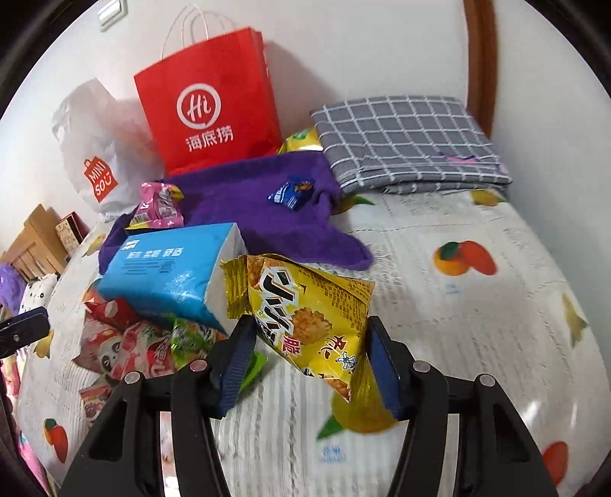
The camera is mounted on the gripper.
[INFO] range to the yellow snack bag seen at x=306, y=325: 10.2 cm.
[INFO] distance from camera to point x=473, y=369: 13.6 cm.
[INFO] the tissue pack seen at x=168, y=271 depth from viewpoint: 16.7 cm.
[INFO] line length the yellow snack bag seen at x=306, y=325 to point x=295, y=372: 8.1 cm.
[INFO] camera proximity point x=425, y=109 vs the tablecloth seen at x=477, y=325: The tablecloth seen at x=477, y=325.
